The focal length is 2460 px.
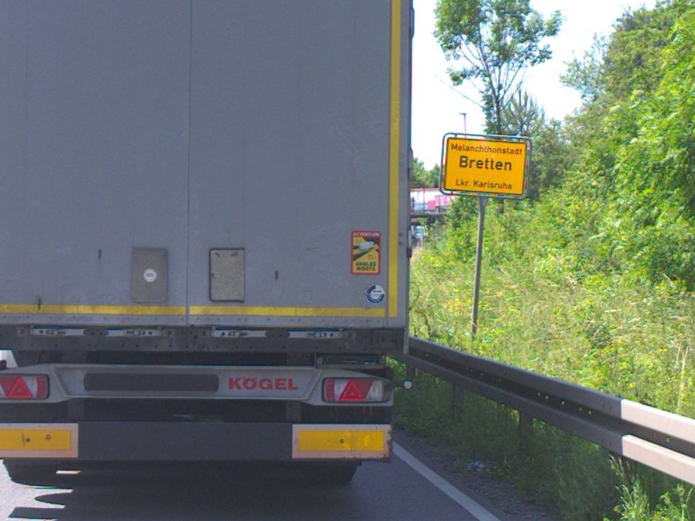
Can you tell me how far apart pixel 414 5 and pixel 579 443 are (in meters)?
2.98

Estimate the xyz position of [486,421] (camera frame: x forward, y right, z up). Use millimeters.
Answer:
(19196, 1079, -1246)

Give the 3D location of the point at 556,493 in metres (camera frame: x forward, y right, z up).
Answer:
(16.53, 1.40, -1.55)

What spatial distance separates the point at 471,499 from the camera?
631 inches

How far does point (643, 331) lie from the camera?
29330mm

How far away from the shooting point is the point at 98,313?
45.1 feet

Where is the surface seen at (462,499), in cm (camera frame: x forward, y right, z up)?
(1598, 74, -154)

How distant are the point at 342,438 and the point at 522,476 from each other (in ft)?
12.6

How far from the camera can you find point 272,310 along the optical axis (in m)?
13.8

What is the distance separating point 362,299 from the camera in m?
13.9

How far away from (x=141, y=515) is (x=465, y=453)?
6108 millimetres

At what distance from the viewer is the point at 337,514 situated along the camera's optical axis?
1426cm

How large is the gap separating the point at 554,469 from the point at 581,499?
9.56 feet

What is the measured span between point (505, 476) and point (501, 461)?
91 centimetres

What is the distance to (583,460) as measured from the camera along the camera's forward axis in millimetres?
15686

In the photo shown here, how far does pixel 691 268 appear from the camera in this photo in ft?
92.1

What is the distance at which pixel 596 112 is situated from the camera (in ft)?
207

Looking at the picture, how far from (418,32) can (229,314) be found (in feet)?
6.23
